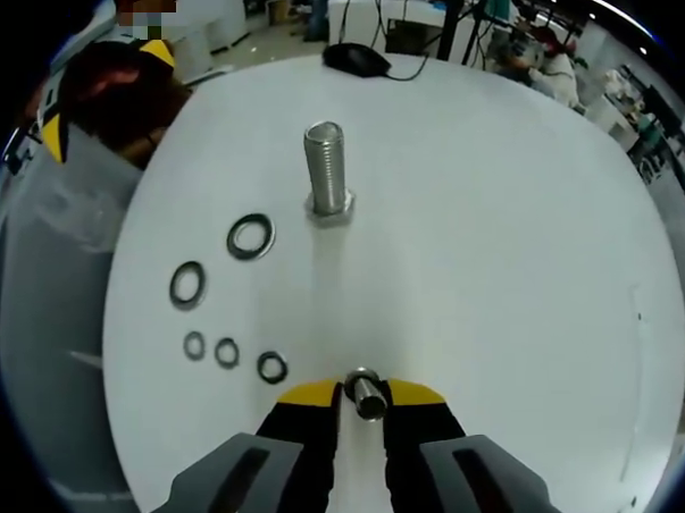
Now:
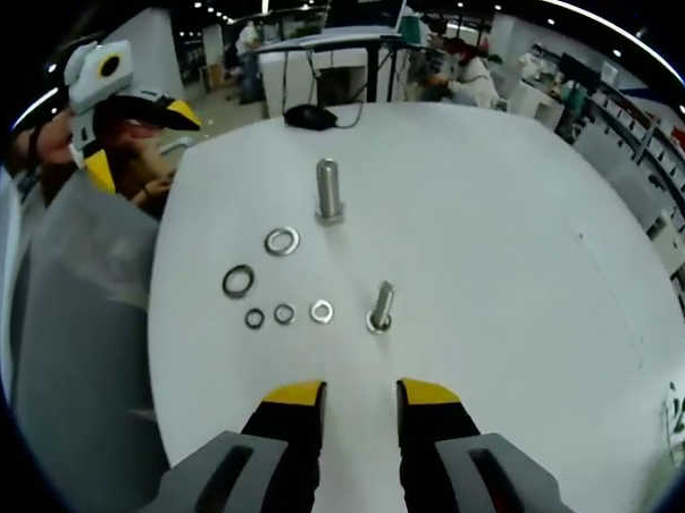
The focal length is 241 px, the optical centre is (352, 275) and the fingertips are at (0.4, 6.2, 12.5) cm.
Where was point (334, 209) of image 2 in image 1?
[335, 203]
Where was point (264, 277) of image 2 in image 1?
[217, 286]
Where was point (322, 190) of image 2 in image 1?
[314, 174]
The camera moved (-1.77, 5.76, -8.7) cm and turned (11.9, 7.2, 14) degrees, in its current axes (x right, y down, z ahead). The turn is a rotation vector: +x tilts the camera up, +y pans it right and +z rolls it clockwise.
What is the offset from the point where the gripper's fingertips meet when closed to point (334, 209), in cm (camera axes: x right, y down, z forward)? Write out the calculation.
Match in image 1: (335, 203)
Lens distortion: small
Without the rotation = (335, 203) rotated by (-11.9, -7.2, -14) degrees = (295, 263)
Shift in y = 263 - 209 = 54 px
Pixels from centre = 263 - 275 = -12 px
Depth = (focal length * move down - pixels from centre * move ahead) / shift = (241 * 5.76 - (-12) * (-8.7)) / 54 = (1388.16 - 104.4) / 54 = 1283.76 / 54 = 23.8 cm
Right of the camera ~ -1.8 cm
Down from the camera ~ -6.8 cm
Offset = (right, down, depth) - fingertips = (-1.8, -6.8, 23.8) - (0.4, 6.2, 12.5) = (-2.2, -13.0, 11.3) cm
Between the fingers? no
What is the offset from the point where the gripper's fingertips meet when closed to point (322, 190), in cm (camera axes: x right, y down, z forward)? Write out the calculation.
Match in image 1: (314, 174)
Lens distortion: small
Without the rotation = (314, 174) rotated by (-11.9, -7.2, -14) degrees = (268, 241)
Shift in x = 268 - 322 = -54 px
Pixels from centre = 268 - 352 = -84 px
Depth = (focal length * move right - pixels from centre * move ahead) / shift = (241 * (-1.77) - (-84) * (-8.7)) / (-54) = (-426.57 - 730.8) / (-54) = -1157.37 / (-54) = 21.4 cm
Right of the camera ~ -2.8 cm
Down from the camera ~ -8.1 cm
Offset = (right, down, depth) - fingertips = (-2.8, -8.1, 21.4) - (0.4, 6.2, 12.5) = (-3.2, -14.3, 8.9) cm
Between the fingers? no
